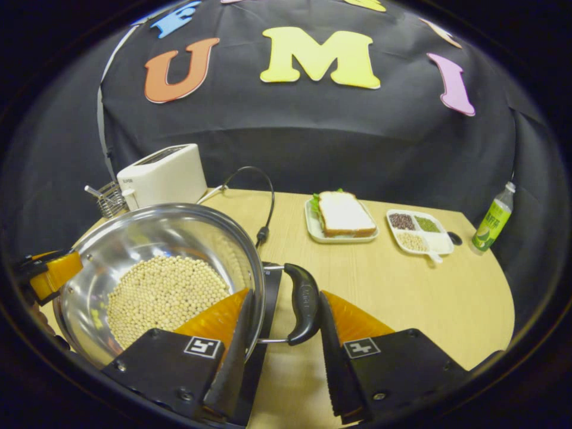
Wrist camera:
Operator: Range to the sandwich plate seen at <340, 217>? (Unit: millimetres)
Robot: Approx. 375mm.
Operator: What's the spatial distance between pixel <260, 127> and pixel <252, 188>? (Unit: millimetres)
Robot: Approx. 242mm.
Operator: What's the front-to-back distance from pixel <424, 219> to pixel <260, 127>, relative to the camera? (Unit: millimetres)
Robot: Approx. 133mm.
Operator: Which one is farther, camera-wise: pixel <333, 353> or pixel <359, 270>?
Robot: Pixel <359, 270>.
